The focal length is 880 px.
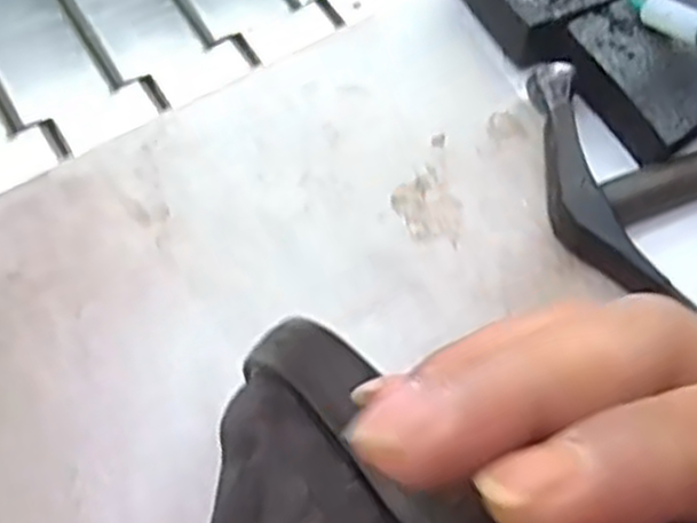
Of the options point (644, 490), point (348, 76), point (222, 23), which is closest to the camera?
point (644, 490)

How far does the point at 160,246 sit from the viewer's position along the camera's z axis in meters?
0.431

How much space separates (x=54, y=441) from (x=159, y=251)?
0.097 m

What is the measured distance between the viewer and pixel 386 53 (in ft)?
1.598

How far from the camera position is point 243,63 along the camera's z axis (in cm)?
55.5

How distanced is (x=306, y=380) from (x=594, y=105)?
0.913 ft

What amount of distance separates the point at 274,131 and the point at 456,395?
0.341 metres

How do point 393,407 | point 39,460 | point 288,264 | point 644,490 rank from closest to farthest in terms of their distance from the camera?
point 644,490, point 393,407, point 39,460, point 288,264

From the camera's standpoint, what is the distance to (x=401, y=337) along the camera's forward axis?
0.410 metres

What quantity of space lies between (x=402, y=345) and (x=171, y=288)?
0.366 ft

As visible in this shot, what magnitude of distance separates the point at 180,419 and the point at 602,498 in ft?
0.980

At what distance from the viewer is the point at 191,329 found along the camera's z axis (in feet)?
1.350

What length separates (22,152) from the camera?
0.519m

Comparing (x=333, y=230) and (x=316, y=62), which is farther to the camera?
(x=316, y=62)

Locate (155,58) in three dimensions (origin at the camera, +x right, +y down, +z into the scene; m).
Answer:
(-0.121, -0.127, 0.555)

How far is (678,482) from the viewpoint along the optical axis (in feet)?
0.379

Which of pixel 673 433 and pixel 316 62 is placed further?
pixel 316 62

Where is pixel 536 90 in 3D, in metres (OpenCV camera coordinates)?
(0.100, -0.091, 0.456)

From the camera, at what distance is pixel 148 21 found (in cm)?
56.8

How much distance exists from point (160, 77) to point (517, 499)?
476mm

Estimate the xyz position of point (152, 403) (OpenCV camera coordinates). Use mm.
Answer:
(-85, 62, 396)

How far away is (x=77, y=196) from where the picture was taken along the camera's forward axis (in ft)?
1.447

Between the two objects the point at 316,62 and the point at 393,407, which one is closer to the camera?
the point at 393,407
